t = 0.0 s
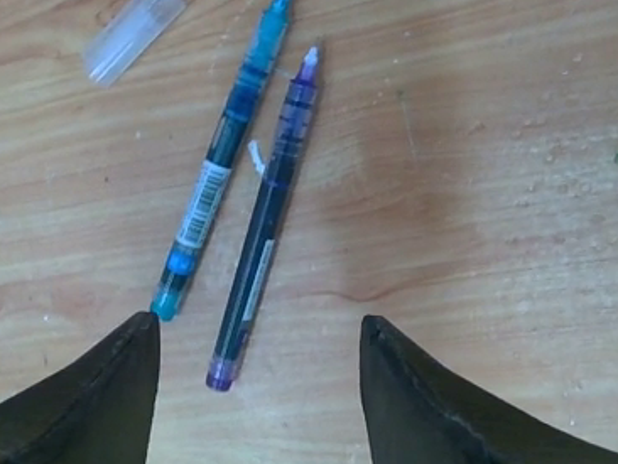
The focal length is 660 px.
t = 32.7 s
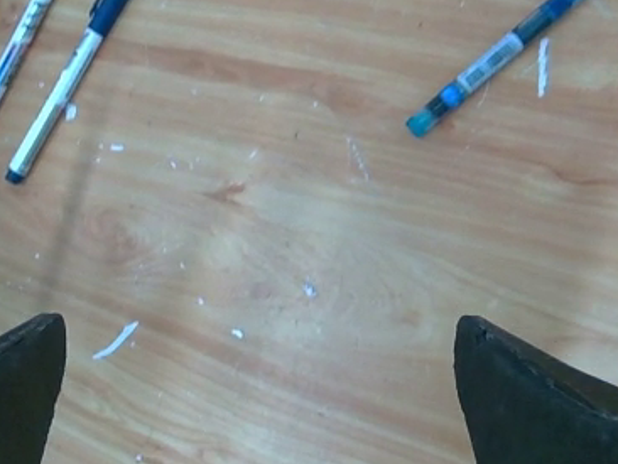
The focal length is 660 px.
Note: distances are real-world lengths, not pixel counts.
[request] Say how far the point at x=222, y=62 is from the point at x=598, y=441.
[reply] 29.4 cm
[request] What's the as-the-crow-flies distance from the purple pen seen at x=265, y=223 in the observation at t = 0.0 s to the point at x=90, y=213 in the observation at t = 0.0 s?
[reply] 6.9 cm
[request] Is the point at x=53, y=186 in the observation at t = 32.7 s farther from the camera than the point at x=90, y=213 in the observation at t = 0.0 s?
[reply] yes
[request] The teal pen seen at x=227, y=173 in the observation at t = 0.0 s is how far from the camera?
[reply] 21.6 cm
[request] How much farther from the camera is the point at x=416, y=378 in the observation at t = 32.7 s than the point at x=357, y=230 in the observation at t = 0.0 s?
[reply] 7.8 cm
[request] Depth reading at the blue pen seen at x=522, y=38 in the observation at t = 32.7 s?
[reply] 29.2 cm
